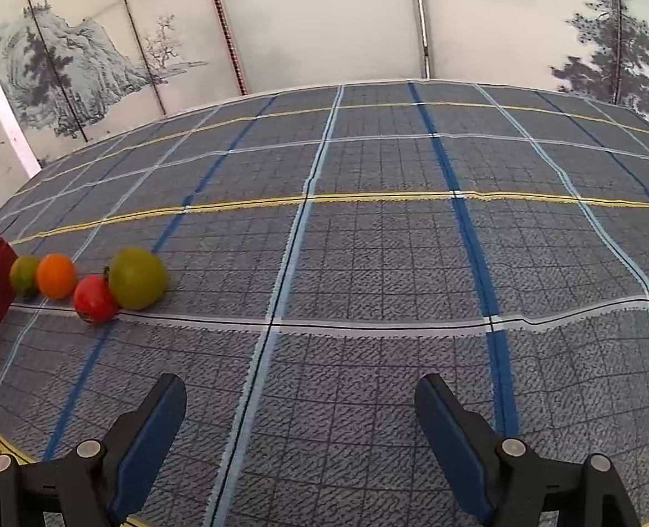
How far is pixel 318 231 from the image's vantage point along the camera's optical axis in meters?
0.21

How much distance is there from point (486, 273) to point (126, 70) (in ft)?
4.54

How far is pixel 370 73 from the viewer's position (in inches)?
29.96

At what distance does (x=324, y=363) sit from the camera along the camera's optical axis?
0.14 metres

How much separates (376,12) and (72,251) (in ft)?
2.60

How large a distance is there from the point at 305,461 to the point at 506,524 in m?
0.08

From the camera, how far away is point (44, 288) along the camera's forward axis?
0.19 metres

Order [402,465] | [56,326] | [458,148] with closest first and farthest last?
1. [402,465]
2. [56,326]
3. [458,148]

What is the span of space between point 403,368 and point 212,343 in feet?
0.29

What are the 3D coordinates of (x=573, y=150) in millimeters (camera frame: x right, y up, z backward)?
(247, 115, -257)

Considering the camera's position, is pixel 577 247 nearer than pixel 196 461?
No

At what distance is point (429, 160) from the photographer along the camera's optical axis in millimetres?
257

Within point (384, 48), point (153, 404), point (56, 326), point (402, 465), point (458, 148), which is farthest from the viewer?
point (384, 48)

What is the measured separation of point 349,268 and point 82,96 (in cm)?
154.5

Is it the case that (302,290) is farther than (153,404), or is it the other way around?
(302,290)

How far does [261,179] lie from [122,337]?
16.6 centimetres

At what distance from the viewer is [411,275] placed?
0.558 ft

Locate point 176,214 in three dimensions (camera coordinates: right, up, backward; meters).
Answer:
(-0.119, 0.042, -0.257)

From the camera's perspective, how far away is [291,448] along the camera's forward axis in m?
0.11

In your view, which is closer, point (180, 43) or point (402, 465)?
point (402, 465)

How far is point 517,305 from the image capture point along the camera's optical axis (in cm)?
14.5

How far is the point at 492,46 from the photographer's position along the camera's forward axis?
1.988 feet

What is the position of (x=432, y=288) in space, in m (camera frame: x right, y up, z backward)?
(0.054, -0.012, -0.162)
